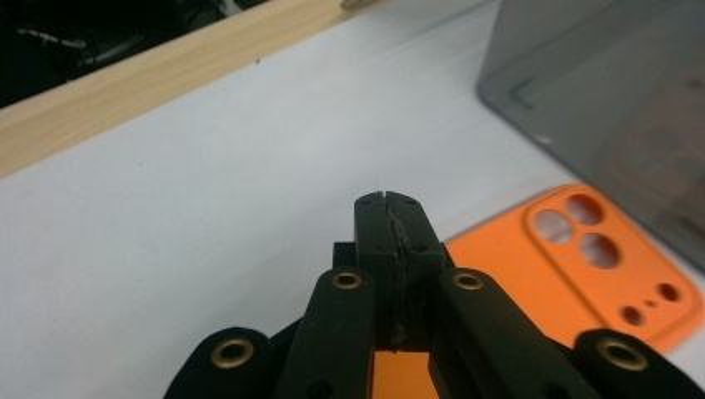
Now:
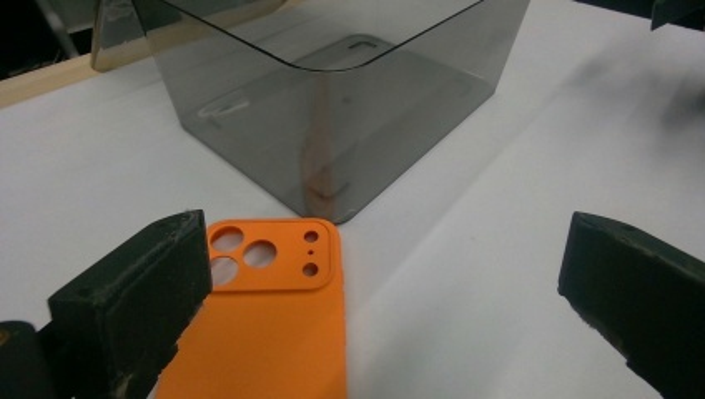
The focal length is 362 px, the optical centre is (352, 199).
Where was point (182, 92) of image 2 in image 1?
[529, 66]
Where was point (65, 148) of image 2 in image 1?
[351, 114]
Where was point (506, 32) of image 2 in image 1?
out of view
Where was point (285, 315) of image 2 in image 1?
out of view
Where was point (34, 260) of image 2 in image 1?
hidden
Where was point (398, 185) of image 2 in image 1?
out of view
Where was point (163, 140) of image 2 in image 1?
[459, 116]
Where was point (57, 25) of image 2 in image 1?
out of view
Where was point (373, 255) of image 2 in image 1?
out of view
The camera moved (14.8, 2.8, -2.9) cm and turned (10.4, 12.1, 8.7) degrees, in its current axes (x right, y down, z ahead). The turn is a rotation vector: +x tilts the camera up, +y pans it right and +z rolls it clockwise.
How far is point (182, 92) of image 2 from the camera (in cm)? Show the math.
Match in image 1: (529, 66)
Lens distortion: small
With the camera's turn undone = (529, 66) rotated by (-10.4, -12.1, -8.7) degrees = (421, 126)
Shift in x = 421 - 182 = 239 px
Pixels from centre = 421 - 352 = 69 px
Depth = (focal length × move right - pixels from centre × move ahead) / shift = (362 × 14.8 - 69 × (-2.9)) / 239 = (5357.6 - (-200.1)) / 239 = 5557.7 / 239 = 23.3 cm
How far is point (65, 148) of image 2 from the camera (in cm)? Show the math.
Match in image 1: (351, 114)
Lens distortion: small
With the camera's turn undone = (351, 114) rotated by (-10.4, -12.1, -8.7) degrees = (266, 187)
Shift in x = 266 - 65 = 201 px
Pixels from centre = 266 - 352 = -86 px
Depth = (focal length × move right - pixels from centre × move ahead) / shift = (362 × 14.8 - (-86) × (-2.9)) / 201 = (5357.6 - 249.4) / 201 = 5108.2 / 201 = 25.4 cm
